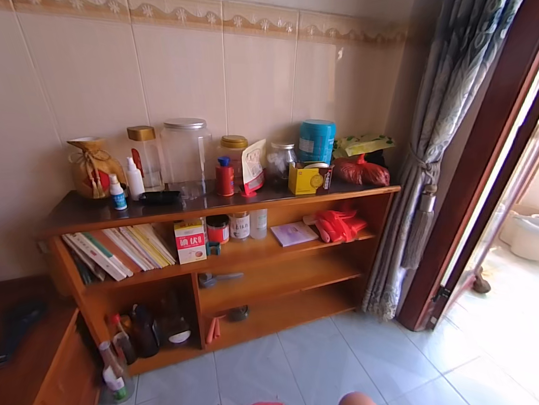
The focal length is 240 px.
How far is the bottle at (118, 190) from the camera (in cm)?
65.4
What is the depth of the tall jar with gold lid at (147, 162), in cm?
75.7
